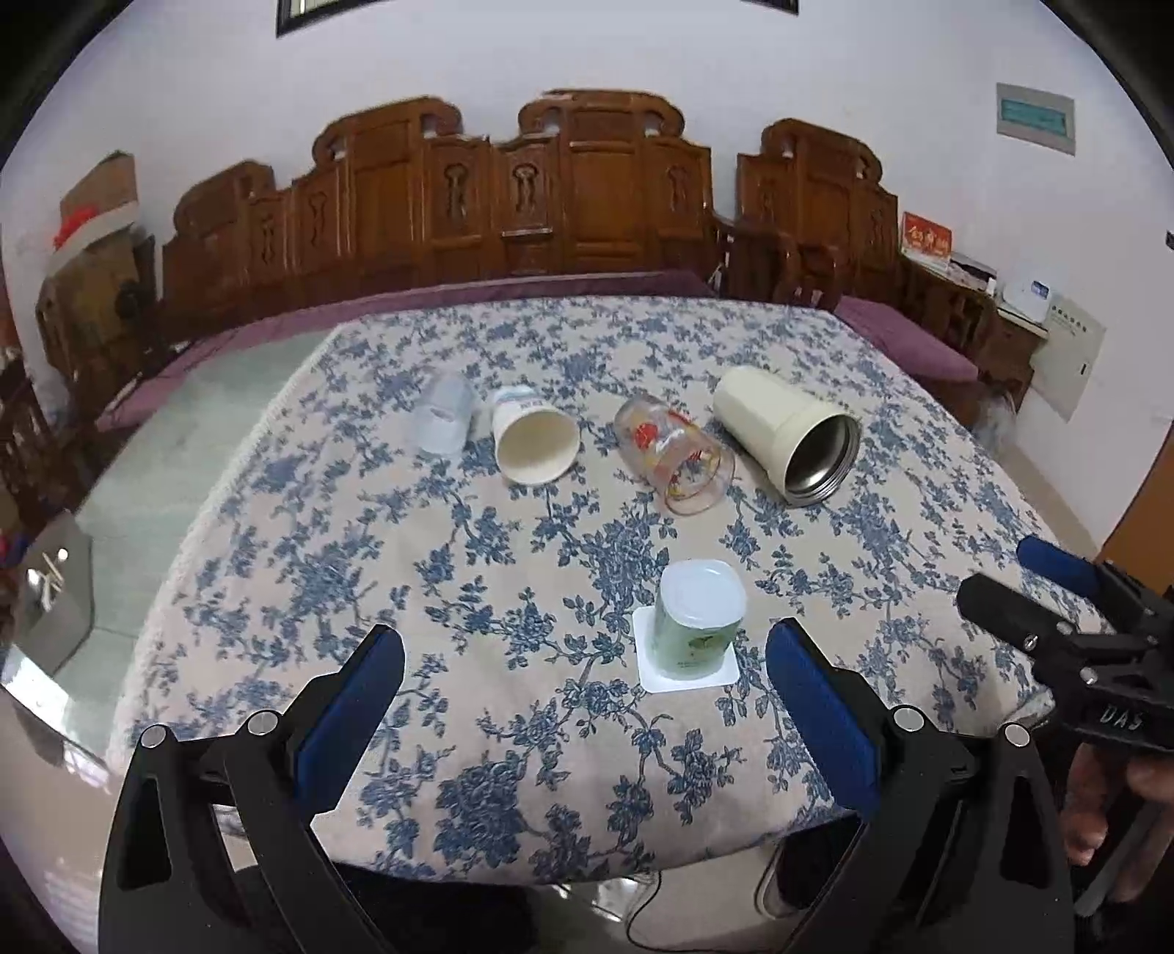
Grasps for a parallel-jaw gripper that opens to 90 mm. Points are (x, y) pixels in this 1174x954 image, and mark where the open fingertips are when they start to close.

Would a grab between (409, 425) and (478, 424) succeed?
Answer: Yes

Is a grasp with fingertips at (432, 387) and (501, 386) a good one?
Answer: No

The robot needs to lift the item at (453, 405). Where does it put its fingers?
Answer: [[412, 436], [481, 398]]

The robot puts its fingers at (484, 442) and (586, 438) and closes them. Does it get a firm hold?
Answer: Yes

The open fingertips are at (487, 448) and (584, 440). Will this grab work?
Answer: Yes

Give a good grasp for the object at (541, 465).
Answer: [[484, 437], [586, 435]]

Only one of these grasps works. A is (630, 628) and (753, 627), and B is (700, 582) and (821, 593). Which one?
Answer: A

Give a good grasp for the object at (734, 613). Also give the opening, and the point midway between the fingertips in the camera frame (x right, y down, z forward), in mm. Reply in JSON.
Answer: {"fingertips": [[634, 625], [748, 619]], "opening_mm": 70, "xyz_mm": [62, 73, 251]}

